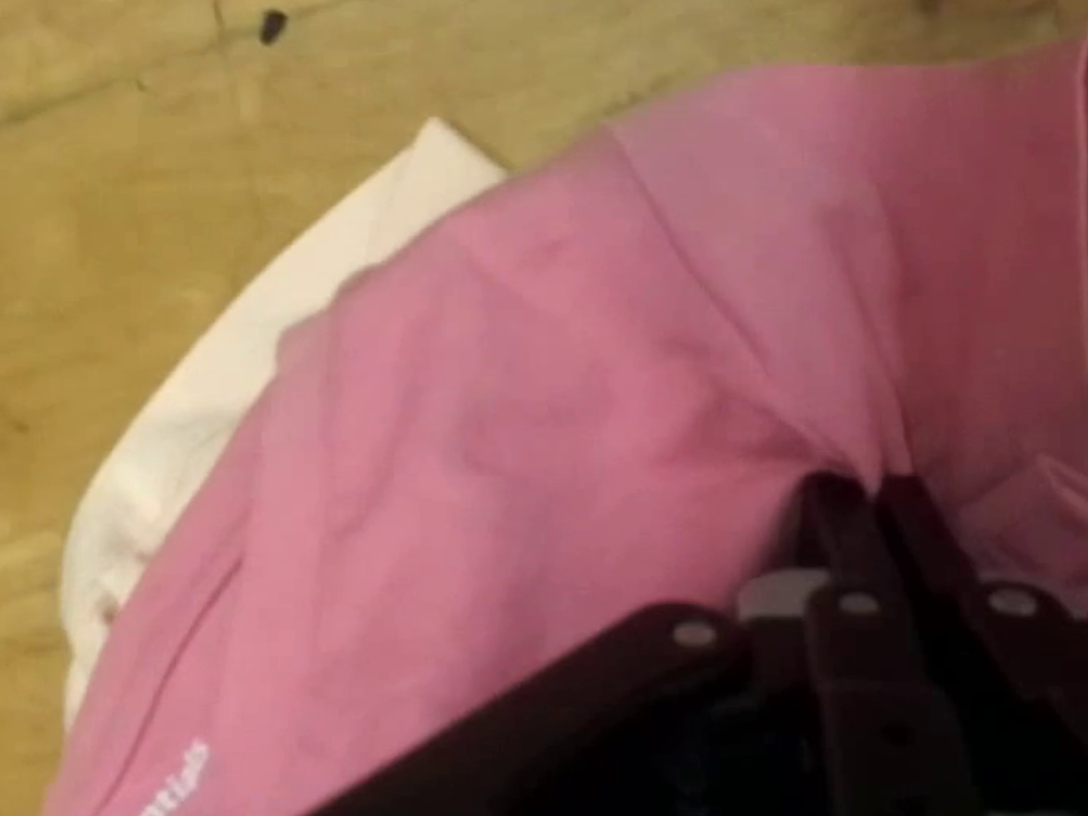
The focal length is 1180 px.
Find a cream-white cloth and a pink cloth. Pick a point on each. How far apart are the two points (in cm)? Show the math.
Cream-white cloth: at (439, 172), depth ≈ 20.4 cm
Pink cloth: at (774, 295), depth ≈ 16.4 cm
Difference across the image ≈ 5.9 cm
Depth difference = 20.4 - 16.4 = 4.0 cm
Straight-line distance = sqrt(difference across the image^2 + depth difference^2) = sqrt(5.9^2 + 4.0^2) = 7.1 cm
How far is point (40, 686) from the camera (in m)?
0.217
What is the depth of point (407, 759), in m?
0.101
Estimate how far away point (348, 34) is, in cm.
21.1
